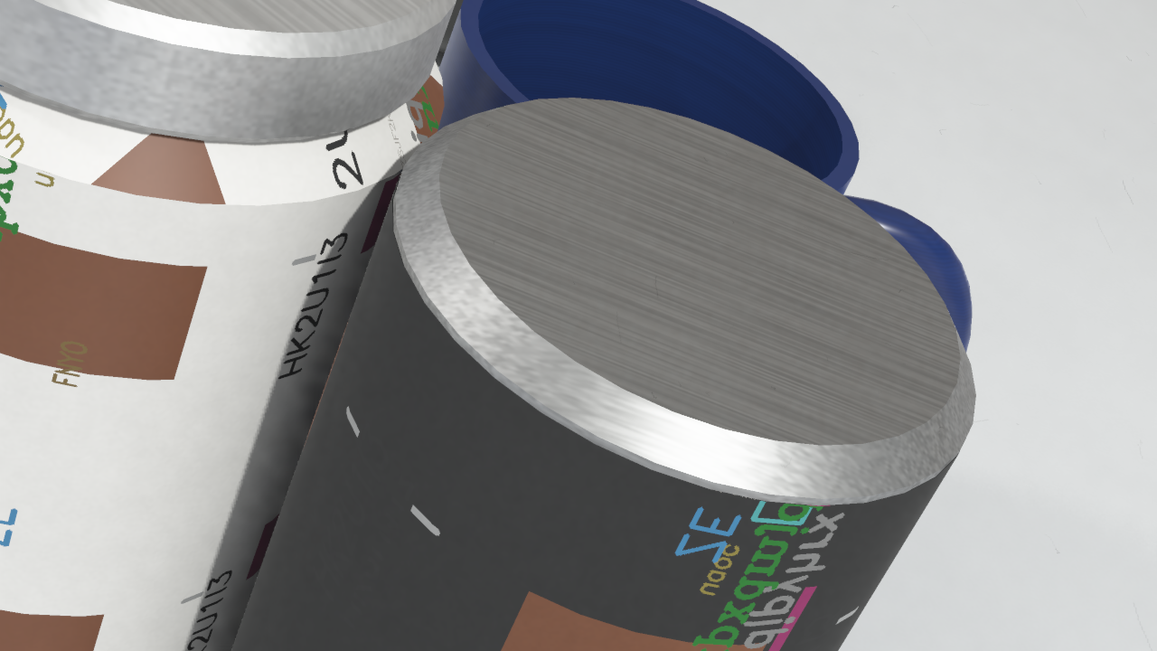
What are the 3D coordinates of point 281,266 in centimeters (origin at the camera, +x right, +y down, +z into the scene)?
(-3.6, -0.7, 22.9)

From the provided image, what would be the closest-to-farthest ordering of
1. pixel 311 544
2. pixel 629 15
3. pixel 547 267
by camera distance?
pixel 547 267 → pixel 311 544 → pixel 629 15

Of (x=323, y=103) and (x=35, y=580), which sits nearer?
(x=323, y=103)

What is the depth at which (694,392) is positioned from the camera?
7.93 inches

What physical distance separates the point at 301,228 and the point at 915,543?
198 millimetres

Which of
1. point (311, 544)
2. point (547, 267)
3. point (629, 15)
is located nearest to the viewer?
point (547, 267)

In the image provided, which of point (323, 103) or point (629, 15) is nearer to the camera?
point (323, 103)

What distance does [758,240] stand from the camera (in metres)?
0.23

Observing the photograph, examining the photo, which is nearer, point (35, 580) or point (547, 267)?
point (547, 267)

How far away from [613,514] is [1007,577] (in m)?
0.21

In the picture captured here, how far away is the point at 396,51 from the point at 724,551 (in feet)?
0.23

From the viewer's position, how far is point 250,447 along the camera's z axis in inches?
9.81

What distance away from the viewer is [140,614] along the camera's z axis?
0.26 metres

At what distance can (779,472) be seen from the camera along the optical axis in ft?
0.65

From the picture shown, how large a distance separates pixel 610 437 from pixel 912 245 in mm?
141

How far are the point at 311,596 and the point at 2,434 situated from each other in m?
0.04

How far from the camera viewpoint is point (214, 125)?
214 mm

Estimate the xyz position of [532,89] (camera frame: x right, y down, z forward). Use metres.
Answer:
(-0.008, -0.043, 0.344)

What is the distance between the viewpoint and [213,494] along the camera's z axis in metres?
0.25

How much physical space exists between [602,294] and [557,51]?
0.14 m

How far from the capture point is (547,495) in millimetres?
202

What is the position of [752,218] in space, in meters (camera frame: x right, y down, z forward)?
(0.022, -0.013, 0.236)

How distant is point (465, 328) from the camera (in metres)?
0.20
